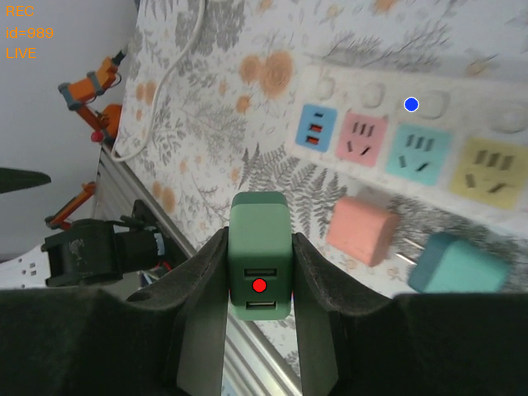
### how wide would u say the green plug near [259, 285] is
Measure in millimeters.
Roughly 22 mm.

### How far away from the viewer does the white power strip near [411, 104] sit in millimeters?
208 mm.

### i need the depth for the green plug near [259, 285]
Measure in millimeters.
122 mm or so.

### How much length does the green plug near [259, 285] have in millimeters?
I'd say 53 mm.

